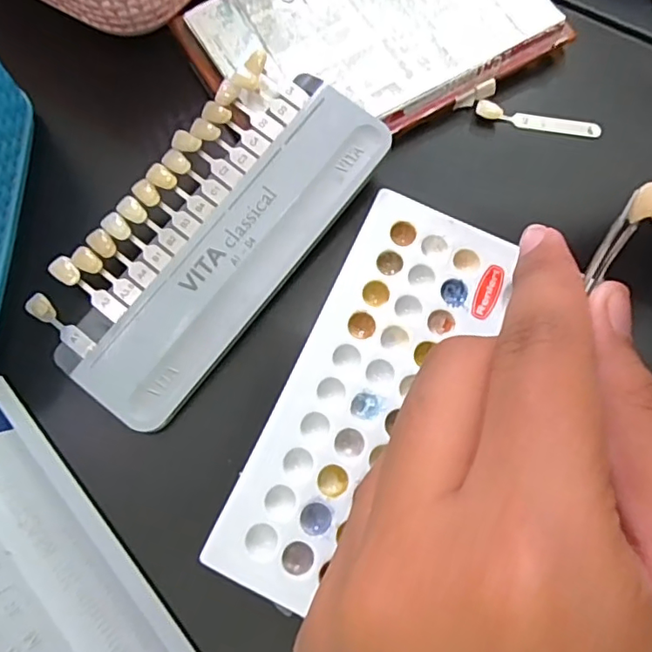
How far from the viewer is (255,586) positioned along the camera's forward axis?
17.7cm

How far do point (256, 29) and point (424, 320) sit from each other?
0.14 m

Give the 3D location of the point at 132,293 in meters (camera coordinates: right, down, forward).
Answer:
(-0.072, -0.012, 0.204)

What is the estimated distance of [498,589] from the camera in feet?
0.23

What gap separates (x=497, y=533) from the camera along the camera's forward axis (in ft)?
0.24

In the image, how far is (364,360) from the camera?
200 millimetres

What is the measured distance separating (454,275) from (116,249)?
128 millimetres

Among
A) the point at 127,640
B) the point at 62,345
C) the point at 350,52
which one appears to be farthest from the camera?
the point at 350,52

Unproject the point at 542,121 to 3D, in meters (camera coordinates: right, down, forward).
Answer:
(0.096, -0.090, 0.242)

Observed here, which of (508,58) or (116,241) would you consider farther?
(508,58)

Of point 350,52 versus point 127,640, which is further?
point 350,52

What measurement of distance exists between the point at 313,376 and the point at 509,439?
120 millimetres

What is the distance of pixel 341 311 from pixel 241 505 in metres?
0.08

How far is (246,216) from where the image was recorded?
8.14 inches

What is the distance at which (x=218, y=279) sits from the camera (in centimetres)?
20.3

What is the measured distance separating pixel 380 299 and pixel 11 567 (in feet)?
0.48

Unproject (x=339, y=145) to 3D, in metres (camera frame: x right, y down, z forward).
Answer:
(0.005, -0.070, 0.212)

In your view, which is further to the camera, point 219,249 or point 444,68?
point 444,68

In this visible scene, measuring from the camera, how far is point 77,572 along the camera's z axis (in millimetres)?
168

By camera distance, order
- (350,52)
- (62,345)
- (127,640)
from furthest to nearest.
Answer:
(350,52), (62,345), (127,640)

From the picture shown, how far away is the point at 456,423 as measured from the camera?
95 millimetres

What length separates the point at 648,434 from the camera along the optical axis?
0.315 ft

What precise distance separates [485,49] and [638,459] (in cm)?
19.9
